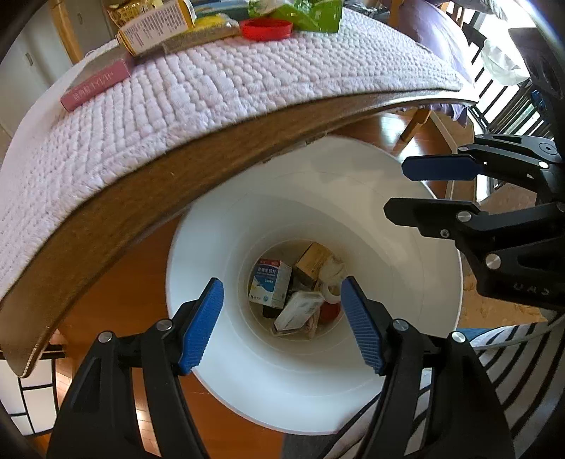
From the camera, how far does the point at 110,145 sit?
8.3 centimetres

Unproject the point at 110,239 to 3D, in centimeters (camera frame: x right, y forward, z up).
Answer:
(-7.5, 7.4, -0.4)

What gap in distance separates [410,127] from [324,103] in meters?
1.412

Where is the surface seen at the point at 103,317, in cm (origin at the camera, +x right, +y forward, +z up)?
(-53.0, 44.7, -26.1)

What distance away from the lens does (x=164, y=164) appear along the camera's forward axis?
85 millimetres

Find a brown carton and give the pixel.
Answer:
(314,257)

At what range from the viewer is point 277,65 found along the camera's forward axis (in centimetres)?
11.1

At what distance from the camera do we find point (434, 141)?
4.050 ft

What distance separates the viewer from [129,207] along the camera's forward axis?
0.257ft

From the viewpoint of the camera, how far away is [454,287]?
15.5 centimetres

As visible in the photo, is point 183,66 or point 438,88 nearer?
point 183,66

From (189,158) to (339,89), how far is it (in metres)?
0.095

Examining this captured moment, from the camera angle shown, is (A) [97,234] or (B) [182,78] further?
(B) [182,78]

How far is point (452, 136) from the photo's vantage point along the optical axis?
1.190m

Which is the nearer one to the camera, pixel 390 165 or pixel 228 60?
pixel 228 60

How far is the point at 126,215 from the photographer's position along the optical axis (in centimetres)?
7.7
